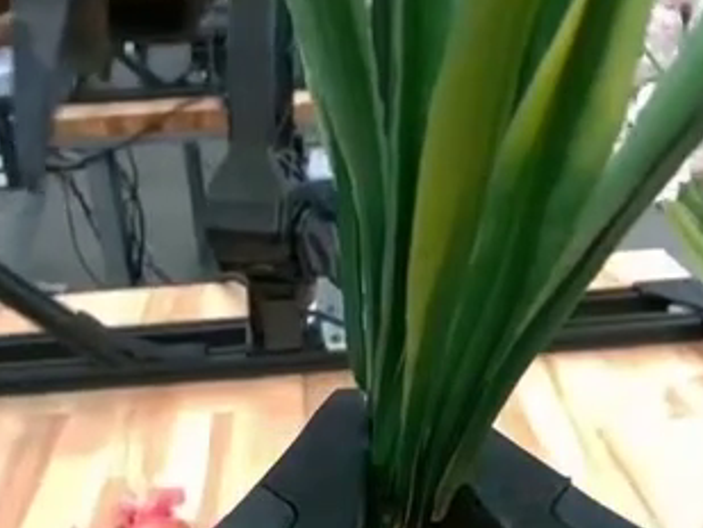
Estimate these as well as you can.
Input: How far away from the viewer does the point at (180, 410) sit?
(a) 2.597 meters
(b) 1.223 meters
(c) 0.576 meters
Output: c
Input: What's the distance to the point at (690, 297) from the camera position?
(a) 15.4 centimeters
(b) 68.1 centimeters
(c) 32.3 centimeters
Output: b
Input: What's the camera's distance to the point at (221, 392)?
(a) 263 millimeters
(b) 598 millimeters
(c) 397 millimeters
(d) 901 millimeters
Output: b
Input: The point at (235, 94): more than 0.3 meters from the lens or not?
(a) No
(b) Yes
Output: b
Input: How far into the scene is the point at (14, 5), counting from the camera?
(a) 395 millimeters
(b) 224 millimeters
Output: b
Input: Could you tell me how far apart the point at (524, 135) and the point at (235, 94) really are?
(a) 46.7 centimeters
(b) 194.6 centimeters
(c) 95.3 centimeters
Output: a
